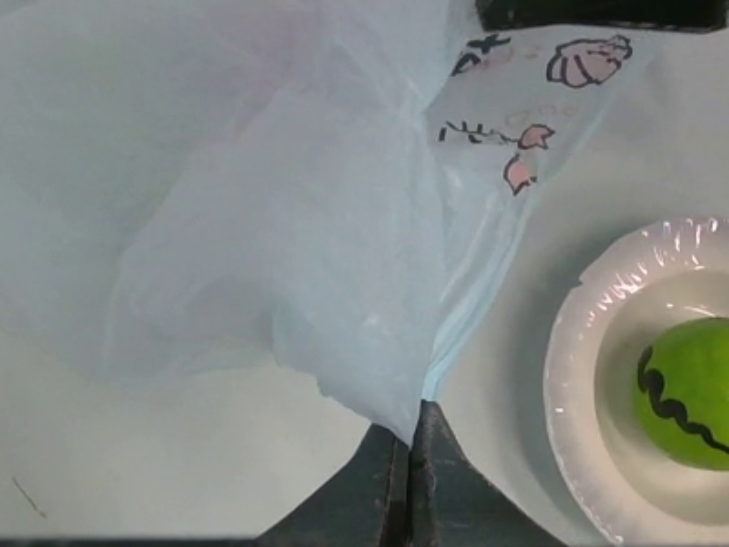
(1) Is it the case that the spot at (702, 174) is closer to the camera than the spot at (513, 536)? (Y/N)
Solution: N
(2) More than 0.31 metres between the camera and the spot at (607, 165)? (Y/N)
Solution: Y
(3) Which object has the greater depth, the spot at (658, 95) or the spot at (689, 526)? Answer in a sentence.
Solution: Between the spot at (658, 95) and the spot at (689, 526), the object deeper in the scene is the spot at (658, 95).
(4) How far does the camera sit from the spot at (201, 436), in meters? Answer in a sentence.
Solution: The spot at (201, 436) is at a depth of 0.379 metres.
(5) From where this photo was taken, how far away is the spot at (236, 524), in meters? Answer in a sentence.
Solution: The spot at (236, 524) sits 0.370 metres from the camera.
